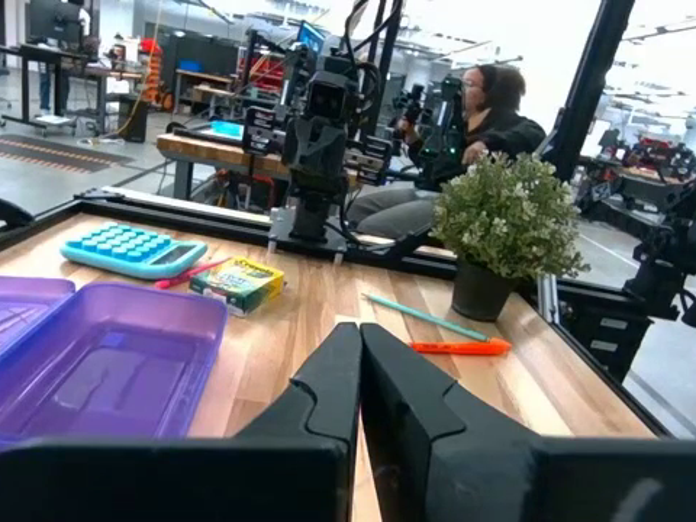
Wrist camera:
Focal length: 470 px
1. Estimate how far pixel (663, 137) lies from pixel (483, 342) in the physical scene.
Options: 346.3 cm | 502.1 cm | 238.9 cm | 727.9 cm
502.1 cm
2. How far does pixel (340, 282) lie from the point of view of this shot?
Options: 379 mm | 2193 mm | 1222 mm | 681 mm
681 mm
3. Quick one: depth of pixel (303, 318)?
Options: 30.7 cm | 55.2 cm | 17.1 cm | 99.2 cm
55.2 cm
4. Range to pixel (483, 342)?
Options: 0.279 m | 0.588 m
0.588 m
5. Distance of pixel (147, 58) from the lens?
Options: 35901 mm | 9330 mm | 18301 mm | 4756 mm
4756 mm
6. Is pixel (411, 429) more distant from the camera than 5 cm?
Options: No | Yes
Yes
